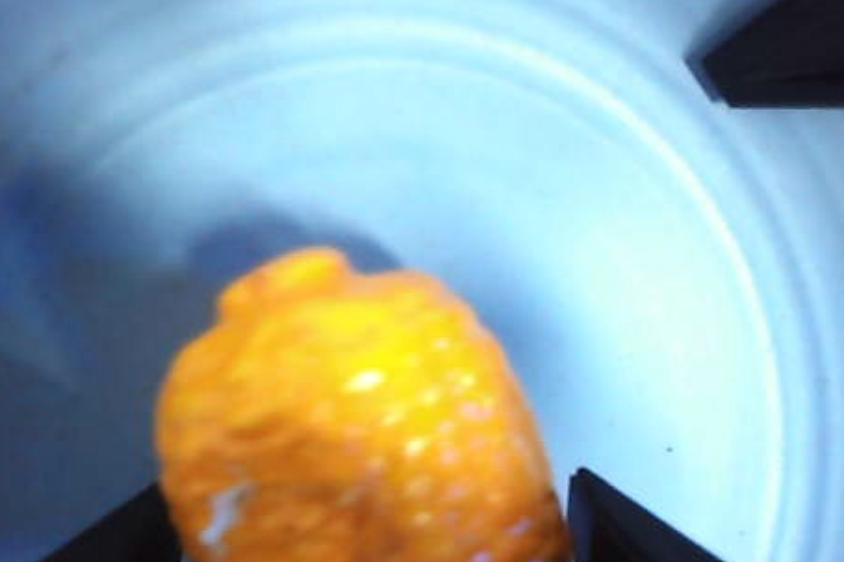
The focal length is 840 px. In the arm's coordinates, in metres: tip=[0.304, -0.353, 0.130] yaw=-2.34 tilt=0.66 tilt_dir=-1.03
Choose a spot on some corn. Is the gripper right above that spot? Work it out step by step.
Corn: pixel (366, 498)
Going straight down, the gripper lands at: (386, 496)
Gap right in the image ≈ -0.007 m
Gap up in the image ≈ -0.001 m
Image right, in the arm's axes = (cos(yaw), sin(yaw)) = (cos(-2.34), sin(-2.34)) = (-0.696, -0.718)
Image up, in the arm's axes = (-sin(yaw), cos(yaw)) = (0.718, -0.696)
Move = gap right · image right + gap up · image up = -0.007 · (-0.696, -0.718) + (-0.001) · (0.718, -0.696) = (0.004, 0.006) m
New position = tip + move = (0.304, -0.353) + (0.004, 0.006) = (0.308, -0.347) m
Distance to move = √(0.004² + 0.006²) = 0.007 m
Lined up (within 0.02 m)? 0.007 < 0.02, so yes
